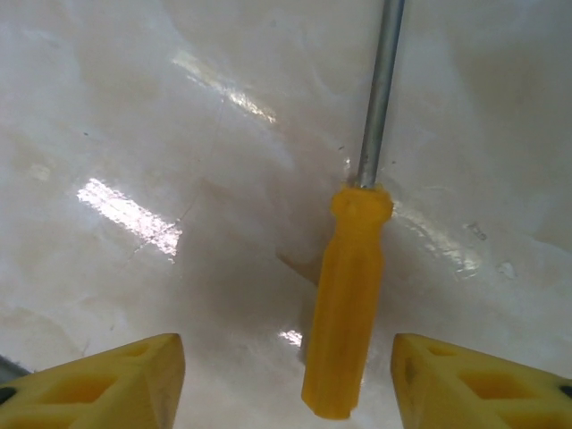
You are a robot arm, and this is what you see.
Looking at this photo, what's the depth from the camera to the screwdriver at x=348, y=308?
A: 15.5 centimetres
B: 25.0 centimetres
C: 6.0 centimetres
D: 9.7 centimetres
D
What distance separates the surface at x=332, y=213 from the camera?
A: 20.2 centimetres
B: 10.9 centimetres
B
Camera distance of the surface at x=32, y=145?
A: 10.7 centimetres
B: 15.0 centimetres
A
